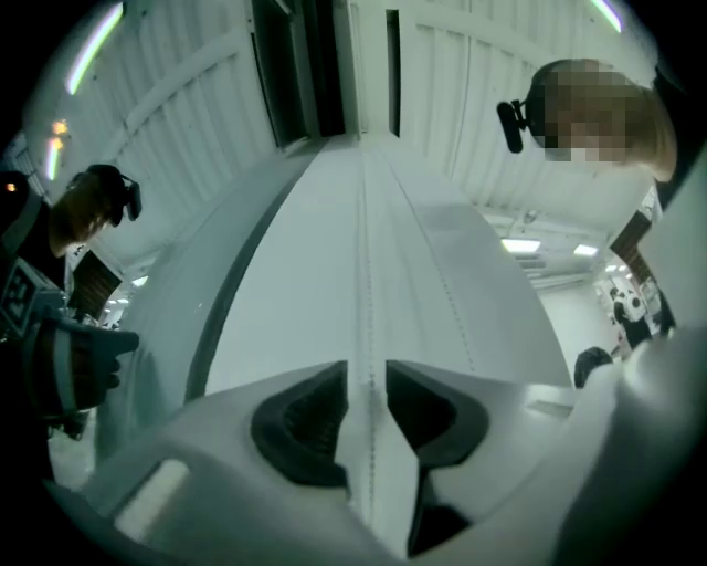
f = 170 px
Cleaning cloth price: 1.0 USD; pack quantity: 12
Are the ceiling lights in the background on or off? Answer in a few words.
They are on
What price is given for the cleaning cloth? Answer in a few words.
1.0 USD
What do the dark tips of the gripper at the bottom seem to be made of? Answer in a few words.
Rubber or plastic
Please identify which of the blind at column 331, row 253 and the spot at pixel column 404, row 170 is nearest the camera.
blind at column 331, row 253
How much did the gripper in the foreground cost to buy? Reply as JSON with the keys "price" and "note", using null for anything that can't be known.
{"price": null, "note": "The photo can't show what the gripper cost."}
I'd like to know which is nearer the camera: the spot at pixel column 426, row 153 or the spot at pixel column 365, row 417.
spot at pixel column 365, row 417
